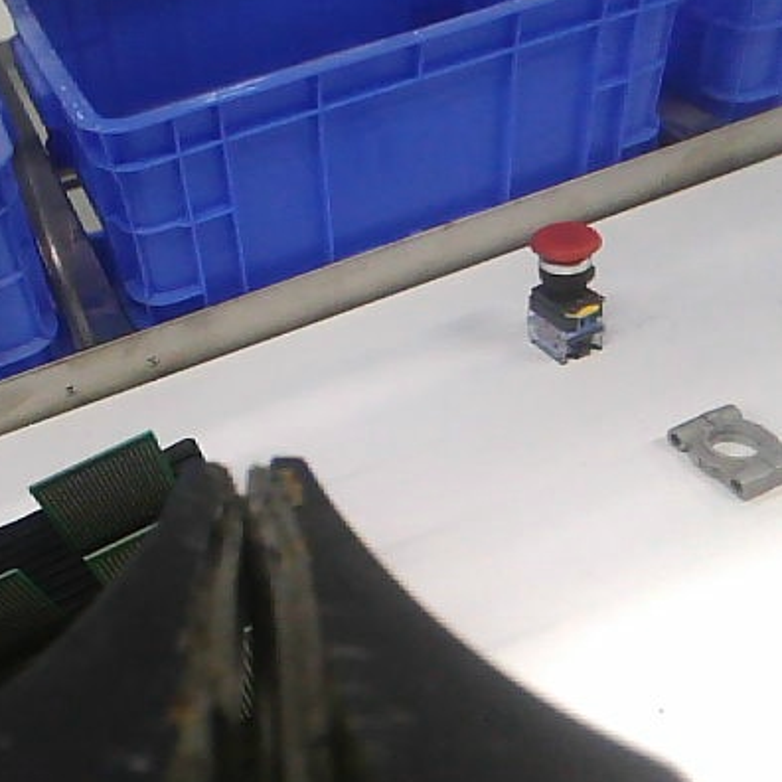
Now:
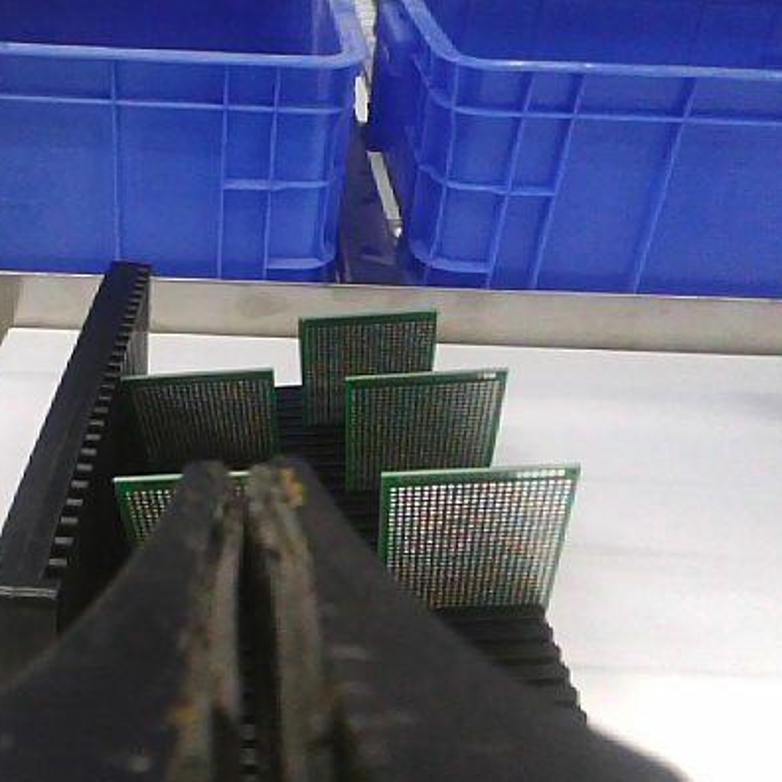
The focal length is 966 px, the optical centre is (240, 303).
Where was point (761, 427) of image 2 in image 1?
[466, 358]
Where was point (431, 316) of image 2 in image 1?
[149, 437]
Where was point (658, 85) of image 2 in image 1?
[287, 90]
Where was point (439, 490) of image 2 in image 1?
hidden
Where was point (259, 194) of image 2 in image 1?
out of view
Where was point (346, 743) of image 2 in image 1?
on the gripper
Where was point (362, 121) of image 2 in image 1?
[44, 137]
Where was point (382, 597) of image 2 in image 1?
on the gripper
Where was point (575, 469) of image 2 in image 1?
hidden
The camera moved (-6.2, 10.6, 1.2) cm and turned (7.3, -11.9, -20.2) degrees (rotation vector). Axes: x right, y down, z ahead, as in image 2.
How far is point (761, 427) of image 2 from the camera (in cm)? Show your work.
In image 1: (466, 358)
Lens distortion: small
Without the rotation = (466, 358) rotated by (-7.3, 11.9, 20.2) degrees = (635, 609)
Disparity in y = 609 − 427 = 182 px
Pixels from centre = 609 − 303 = 306 px
Depth = (focal length × move down − pixels from centre × move ahead) / disparity = (966 × 10.6 − 306 × 1.2) / 182 = (10239.6 − 367.2) / 182 = 9872.4 / 182 = 54.2 cm
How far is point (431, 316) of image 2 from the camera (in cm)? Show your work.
In image 1: (149, 437)
Lens distortion: small
Without the rotation = (149, 437) rotated by (-7.3, 11.9, 20.2) degrees = (283, 557)
Disparity in y = 557 − 316 = 241 px
Pixels from centre = 557 − 303 = 254 px
Depth = (focal length × move down − pixels from centre × move ahead) / disparity = (966 × 10.6 − 254 × 1.2) / 241 = (10239.6 − 304.8) / 241 = 9934.8 / 241 = 41.2 cm
